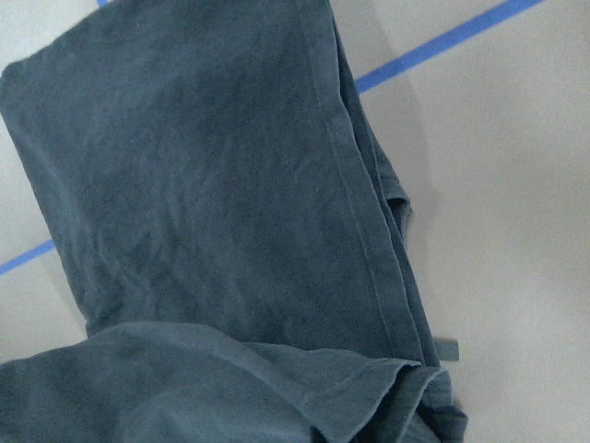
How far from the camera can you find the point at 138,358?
0.283 m

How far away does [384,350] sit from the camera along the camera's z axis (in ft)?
0.968

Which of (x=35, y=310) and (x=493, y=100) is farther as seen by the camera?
(x=35, y=310)

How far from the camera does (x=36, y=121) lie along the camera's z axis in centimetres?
38.3

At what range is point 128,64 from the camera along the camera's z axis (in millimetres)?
335

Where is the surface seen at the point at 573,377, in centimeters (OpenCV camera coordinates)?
(18.9, 10.8, 28.9)

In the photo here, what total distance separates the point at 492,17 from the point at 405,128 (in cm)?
8.1

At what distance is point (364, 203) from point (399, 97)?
7.4 cm

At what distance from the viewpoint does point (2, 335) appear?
1.761 feet

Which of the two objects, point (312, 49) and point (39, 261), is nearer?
point (312, 49)

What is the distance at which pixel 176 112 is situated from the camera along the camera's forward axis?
1.059 feet

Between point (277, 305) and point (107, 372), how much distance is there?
12.5 cm

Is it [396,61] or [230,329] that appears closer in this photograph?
[396,61]

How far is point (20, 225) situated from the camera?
0.465 metres

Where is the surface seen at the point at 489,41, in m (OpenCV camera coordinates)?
(0.117, -0.108, 0.257)

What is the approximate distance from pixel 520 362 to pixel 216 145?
268 mm

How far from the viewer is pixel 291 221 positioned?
30.4cm

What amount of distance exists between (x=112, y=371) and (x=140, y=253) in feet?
0.373

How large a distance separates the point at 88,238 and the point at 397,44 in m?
0.314

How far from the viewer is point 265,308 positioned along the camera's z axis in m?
0.322

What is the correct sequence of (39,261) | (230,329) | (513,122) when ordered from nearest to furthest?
(513,122), (230,329), (39,261)

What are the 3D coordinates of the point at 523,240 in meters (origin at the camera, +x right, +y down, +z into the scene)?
(0.149, 0.013, 0.279)

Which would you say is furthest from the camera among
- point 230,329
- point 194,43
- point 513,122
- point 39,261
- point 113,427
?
point 39,261
